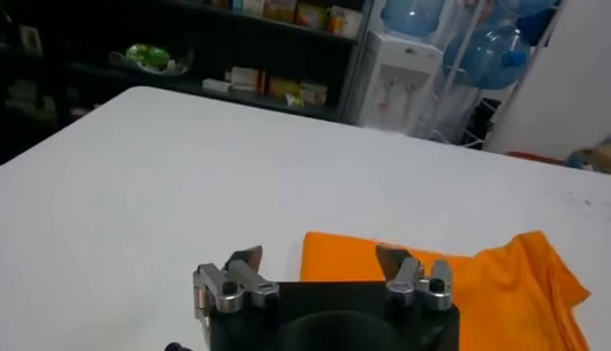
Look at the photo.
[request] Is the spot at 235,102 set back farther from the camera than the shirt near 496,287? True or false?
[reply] true
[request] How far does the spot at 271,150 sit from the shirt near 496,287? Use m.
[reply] 0.347 meters
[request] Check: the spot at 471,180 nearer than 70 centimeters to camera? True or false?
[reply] true
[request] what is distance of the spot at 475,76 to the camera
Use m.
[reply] 1.441 meters
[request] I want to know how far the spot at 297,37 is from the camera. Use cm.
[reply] 166.8 centimeters
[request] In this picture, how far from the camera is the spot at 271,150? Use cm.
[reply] 49.9 centimeters
